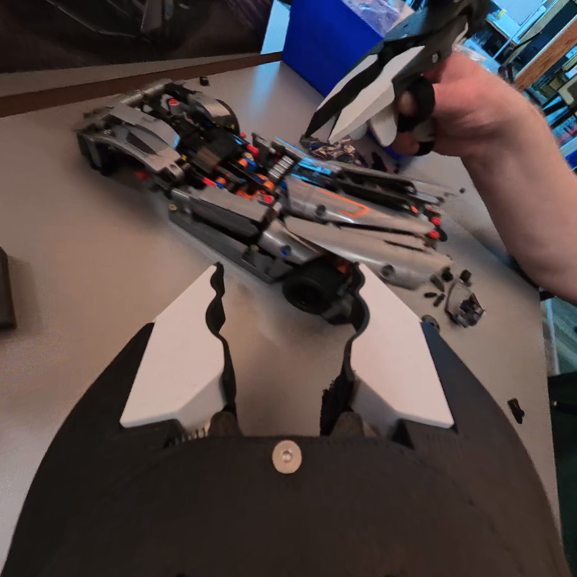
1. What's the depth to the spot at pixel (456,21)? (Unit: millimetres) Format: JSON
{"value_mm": 198}
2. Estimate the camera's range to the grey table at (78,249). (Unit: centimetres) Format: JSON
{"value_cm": 16.7}
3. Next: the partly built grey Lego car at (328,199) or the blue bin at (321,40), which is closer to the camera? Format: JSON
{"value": "partly built grey Lego car"}
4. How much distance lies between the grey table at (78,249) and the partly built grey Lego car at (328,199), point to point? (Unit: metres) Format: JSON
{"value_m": 0.175}
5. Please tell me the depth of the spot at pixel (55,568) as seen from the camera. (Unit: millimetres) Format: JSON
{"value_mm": 37}
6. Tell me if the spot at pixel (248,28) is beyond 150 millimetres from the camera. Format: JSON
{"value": true}
